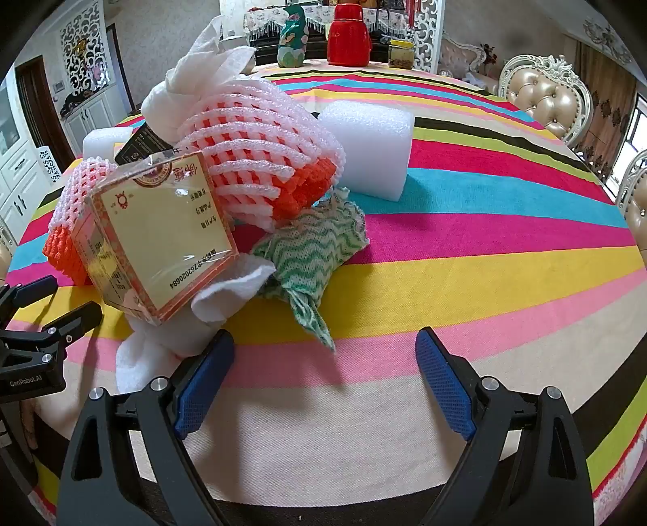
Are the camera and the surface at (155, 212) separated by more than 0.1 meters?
No

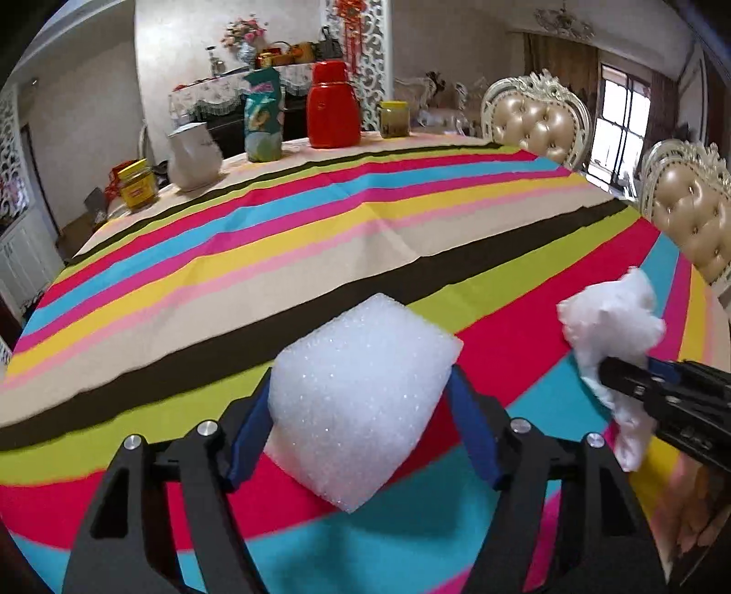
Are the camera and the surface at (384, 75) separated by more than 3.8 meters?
No

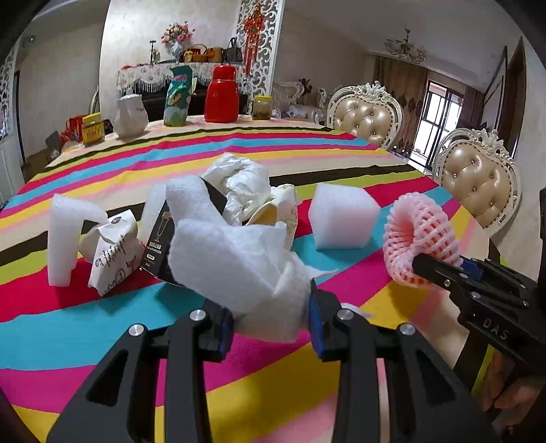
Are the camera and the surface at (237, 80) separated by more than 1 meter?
Yes

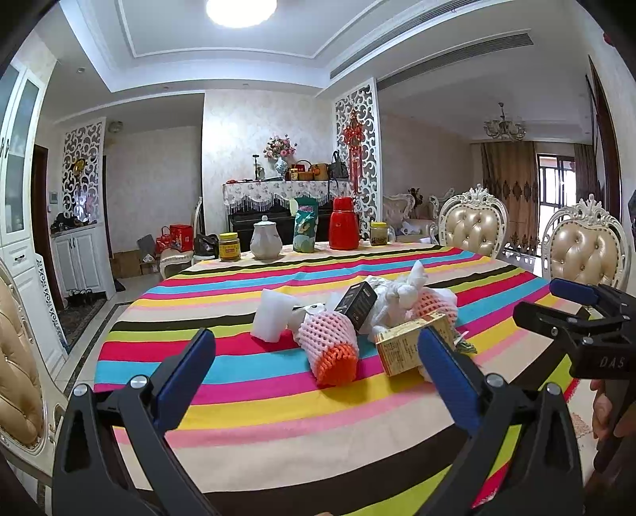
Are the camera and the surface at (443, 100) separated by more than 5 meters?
No

